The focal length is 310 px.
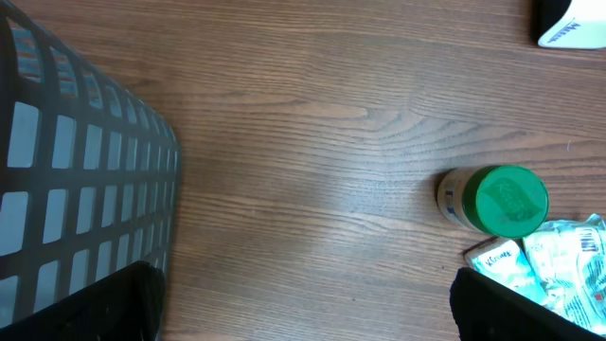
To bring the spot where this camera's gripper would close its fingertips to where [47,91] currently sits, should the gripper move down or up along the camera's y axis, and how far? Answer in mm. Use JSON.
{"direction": "up", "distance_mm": 70}

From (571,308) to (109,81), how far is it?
0.468m

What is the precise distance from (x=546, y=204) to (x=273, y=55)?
31.6 centimetres

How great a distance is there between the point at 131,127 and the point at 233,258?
19.6 centimetres

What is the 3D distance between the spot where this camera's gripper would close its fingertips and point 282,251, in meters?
0.271

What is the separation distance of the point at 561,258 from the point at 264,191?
1.092 feet

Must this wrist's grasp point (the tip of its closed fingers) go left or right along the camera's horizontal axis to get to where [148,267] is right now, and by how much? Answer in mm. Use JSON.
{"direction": "left", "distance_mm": 47}

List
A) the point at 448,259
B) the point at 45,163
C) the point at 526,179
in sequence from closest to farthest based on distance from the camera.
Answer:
the point at 45,163
the point at 526,179
the point at 448,259

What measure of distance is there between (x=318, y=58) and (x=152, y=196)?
23.6 cm

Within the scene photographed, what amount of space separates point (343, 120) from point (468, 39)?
0.177m

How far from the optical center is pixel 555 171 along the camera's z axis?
355mm

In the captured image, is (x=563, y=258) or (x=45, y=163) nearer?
(x=45, y=163)

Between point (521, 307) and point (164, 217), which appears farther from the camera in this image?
point (164, 217)

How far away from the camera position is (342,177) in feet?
1.178

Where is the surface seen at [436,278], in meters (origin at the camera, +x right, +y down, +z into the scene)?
(0.153, 0.125, 0.354)

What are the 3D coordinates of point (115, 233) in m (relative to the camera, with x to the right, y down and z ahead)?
(-0.129, 0.042, 0.209)

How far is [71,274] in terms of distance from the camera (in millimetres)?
165

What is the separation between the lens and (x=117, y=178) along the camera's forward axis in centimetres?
20.5

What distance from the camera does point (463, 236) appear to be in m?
0.355

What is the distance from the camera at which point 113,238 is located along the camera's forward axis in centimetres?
20.6

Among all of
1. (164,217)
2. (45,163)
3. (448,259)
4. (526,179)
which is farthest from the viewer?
(448,259)

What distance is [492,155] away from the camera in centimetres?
35.7

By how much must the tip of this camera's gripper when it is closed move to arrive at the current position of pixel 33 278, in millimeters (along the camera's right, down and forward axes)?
(-122, 15, 43)

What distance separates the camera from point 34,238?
0.448ft

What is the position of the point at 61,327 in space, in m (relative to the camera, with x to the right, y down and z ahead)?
(-0.048, 0.031, 0.060)

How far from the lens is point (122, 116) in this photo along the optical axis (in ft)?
0.683
